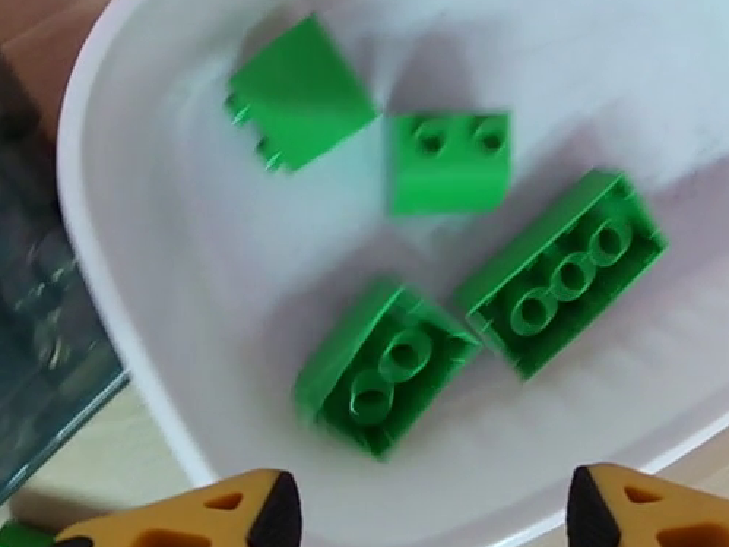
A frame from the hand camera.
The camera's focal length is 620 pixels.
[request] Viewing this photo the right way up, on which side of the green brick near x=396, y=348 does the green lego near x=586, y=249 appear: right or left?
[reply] Right.
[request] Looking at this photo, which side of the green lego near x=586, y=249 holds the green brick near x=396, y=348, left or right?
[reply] Left.
